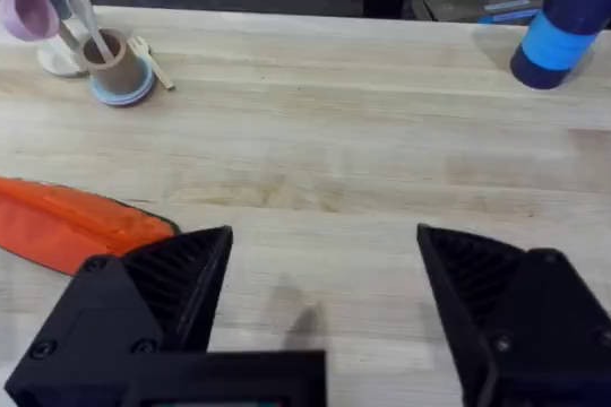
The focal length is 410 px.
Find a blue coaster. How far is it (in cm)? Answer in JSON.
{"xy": [114, 100], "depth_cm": 53.3}
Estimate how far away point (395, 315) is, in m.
0.432
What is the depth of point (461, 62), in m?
0.577
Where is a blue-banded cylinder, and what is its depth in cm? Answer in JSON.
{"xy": [567, 24], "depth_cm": 46.4}
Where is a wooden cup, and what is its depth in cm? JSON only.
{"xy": [119, 74], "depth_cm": 50.7}
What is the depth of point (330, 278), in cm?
44.9
